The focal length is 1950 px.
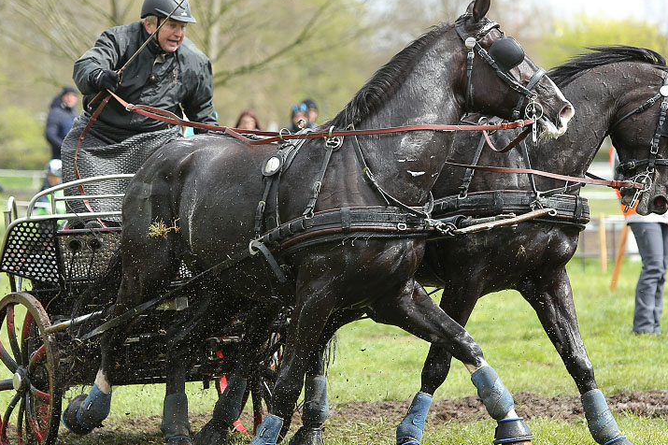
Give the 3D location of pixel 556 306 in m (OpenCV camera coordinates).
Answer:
(1.19, 0.45, 10.36)

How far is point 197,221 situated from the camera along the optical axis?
402 inches

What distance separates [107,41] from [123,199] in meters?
1.22

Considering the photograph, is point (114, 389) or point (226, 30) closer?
point (114, 389)

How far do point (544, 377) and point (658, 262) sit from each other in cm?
359

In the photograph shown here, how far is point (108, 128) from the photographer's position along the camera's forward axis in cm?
1202

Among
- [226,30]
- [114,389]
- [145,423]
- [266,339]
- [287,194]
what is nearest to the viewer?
[287,194]

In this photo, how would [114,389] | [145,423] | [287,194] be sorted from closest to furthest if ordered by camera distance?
[287,194] < [145,423] < [114,389]

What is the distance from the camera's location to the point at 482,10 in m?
9.22

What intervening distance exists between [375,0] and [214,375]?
76.3ft

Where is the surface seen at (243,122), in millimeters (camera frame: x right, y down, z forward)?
(-916, -1015, 19708)

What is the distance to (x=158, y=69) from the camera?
12.0m

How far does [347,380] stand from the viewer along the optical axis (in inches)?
607

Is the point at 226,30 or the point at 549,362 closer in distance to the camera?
the point at 549,362

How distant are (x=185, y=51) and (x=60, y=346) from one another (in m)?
2.11

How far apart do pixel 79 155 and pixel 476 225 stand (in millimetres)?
3346

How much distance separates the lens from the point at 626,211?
1151cm

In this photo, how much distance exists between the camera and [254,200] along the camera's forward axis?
385 inches

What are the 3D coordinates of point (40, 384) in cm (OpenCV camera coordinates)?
(-176, 97, 1172)

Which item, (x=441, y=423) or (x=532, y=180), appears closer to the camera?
(x=532, y=180)

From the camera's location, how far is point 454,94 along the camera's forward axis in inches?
370

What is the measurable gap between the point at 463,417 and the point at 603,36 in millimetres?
60284

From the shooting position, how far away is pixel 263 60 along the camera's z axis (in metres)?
34.9
